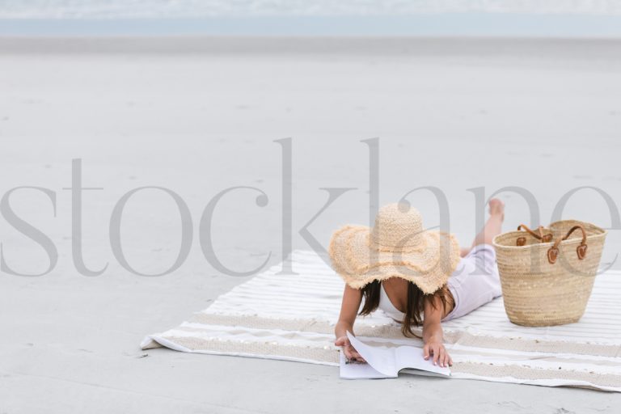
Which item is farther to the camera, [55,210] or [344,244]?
[55,210]

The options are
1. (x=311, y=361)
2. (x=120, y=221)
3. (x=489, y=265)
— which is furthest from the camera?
(x=120, y=221)

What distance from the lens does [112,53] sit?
63.1 feet

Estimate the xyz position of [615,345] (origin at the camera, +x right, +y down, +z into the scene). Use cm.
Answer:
(103, 47, 591)

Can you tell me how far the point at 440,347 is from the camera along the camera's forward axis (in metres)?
5.68

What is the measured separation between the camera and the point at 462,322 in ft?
21.4

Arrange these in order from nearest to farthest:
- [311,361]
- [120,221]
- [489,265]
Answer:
1. [311,361]
2. [489,265]
3. [120,221]

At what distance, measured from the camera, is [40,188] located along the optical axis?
10.3 m

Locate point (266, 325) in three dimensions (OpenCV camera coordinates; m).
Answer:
(-0.16, 0.43, 6.43)

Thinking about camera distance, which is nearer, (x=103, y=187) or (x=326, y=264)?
(x=326, y=264)

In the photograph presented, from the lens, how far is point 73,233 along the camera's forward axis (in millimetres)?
8836

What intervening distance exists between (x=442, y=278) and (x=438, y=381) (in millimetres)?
549

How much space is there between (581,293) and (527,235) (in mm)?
441

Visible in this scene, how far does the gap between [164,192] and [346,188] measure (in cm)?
107

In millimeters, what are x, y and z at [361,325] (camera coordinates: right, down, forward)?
(186, 435, 6445)

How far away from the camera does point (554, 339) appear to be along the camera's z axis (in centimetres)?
605

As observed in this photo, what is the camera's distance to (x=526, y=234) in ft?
21.8

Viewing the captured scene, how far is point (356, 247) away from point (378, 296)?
30 centimetres

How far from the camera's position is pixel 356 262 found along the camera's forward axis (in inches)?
231

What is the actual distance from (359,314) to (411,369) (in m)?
0.63

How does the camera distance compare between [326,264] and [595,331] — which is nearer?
[595,331]

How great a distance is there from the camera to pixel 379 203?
9742mm

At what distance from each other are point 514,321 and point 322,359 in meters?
0.88
